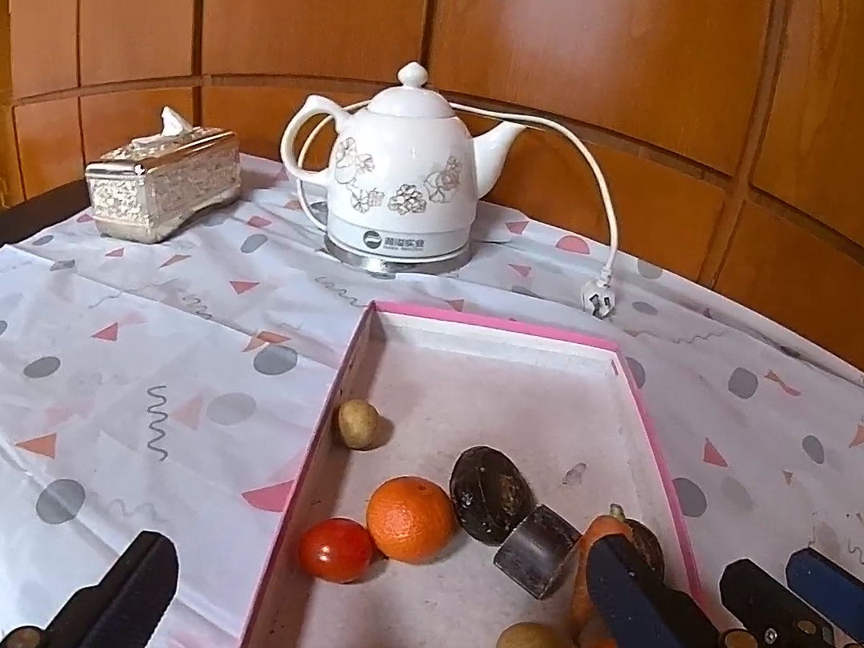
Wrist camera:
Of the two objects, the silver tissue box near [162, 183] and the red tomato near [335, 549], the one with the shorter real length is the red tomato.
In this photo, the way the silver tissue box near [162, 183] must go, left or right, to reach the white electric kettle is right.
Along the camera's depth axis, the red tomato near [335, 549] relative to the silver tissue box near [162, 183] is closer.
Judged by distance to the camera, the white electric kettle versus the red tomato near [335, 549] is farther.
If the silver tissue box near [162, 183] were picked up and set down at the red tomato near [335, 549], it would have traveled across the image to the right.
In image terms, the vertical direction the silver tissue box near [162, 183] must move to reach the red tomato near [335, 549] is down.
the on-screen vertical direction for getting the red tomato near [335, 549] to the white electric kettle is up
